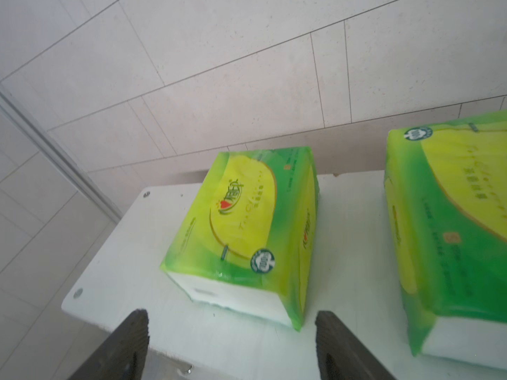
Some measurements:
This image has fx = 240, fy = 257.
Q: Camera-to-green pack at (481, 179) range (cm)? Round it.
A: 13 centimetres
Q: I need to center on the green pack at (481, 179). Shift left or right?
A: Right
